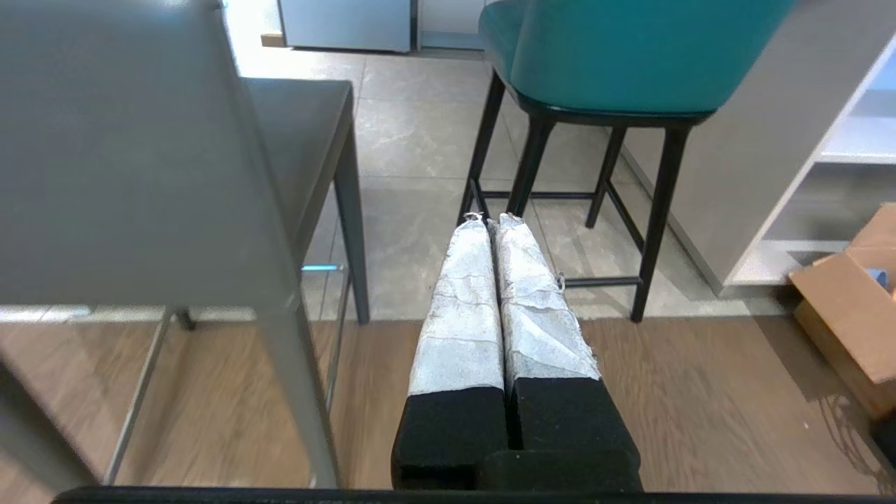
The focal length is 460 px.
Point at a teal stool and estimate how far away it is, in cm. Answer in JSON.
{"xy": [617, 64], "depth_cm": 65.8}
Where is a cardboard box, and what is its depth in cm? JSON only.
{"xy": [854, 305], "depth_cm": 96.8}
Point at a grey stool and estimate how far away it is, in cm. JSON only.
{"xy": [172, 159], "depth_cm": 29.5}
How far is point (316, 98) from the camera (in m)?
0.630
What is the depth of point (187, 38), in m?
0.248
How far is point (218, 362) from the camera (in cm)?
97.6
